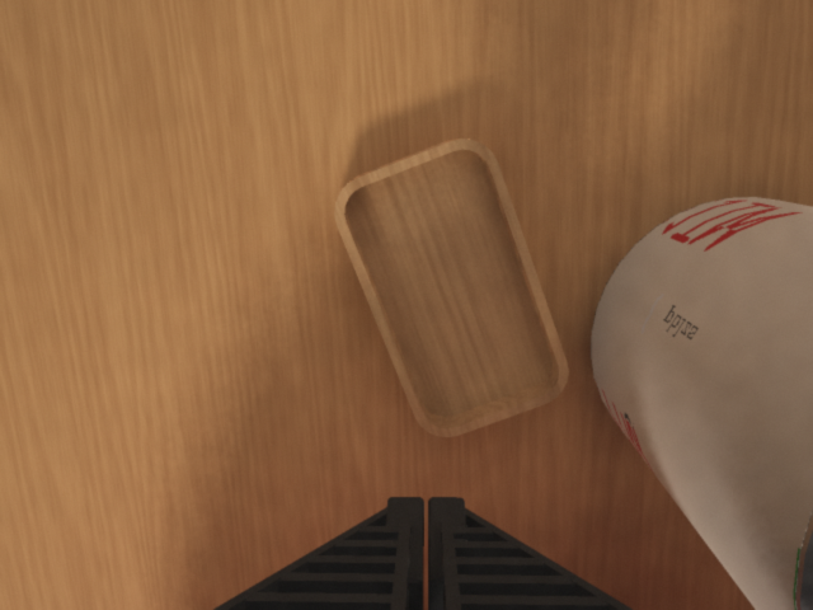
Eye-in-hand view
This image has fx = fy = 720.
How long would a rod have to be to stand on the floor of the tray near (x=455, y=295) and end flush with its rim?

8 mm

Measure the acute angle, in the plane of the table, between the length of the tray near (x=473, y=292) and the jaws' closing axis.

69 degrees

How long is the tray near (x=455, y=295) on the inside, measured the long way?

66 mm

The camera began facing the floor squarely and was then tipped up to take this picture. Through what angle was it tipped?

14 degrees

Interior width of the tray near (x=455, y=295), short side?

37 mm

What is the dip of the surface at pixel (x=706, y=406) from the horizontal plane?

90 degrees

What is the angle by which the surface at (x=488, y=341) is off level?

0 degrees

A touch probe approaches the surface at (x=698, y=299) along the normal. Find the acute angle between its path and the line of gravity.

90 degrees

